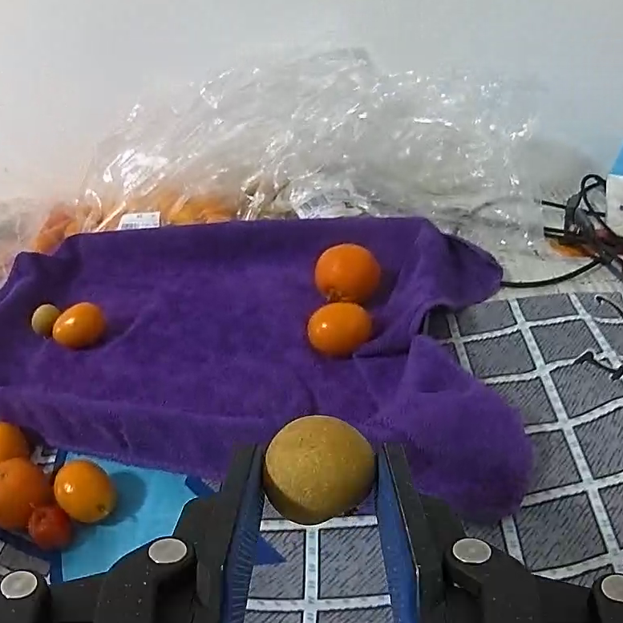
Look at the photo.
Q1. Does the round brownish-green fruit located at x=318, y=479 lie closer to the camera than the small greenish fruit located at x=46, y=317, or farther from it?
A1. closer

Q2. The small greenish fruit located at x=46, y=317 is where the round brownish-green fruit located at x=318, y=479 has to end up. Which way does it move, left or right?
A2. left

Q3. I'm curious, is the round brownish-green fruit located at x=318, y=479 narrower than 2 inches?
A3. Yep.

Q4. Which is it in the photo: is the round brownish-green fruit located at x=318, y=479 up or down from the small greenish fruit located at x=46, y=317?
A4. down

